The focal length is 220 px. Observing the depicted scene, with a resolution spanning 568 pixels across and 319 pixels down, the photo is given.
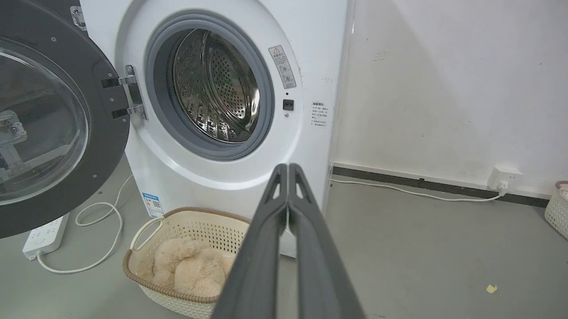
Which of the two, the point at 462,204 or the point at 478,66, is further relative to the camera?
the point at 462,204

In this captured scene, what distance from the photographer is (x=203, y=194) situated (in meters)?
0.63

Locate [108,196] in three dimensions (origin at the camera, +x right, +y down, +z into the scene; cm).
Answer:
(-76.4, 17.4, 92.9)

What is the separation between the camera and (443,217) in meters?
0.82

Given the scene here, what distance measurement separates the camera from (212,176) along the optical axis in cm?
60.6

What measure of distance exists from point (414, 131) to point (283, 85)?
2.288 ft

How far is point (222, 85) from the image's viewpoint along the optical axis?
2.595ft

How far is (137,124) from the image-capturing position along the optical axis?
0.59m

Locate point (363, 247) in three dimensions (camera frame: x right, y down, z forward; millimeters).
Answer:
(261, 300, 711)

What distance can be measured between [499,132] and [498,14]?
0.41 metres

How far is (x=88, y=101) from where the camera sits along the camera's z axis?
46.3 cm

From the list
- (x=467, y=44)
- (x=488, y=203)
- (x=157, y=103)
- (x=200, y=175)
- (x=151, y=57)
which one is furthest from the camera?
(x=488, y=203)

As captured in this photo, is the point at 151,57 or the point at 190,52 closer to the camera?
the point at 151,57

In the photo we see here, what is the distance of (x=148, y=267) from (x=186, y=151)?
0.31m

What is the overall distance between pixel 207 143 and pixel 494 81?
0.98m

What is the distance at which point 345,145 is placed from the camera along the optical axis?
1.00 metres

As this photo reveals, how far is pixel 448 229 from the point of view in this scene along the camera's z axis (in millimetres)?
772

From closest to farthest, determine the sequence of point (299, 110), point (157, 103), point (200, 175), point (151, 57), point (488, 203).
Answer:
point (299, 110) < point (151, 57) < point (157, 103) < point (200, 175) < point (488, 203)

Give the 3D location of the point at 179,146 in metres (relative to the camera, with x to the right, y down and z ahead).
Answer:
(-0.286, -0.028, 0.599)

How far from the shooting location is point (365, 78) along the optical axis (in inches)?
33.39

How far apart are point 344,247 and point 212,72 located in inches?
28.77

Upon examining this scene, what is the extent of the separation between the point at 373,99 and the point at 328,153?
1.799 ft

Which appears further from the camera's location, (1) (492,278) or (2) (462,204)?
(2) (462,204)
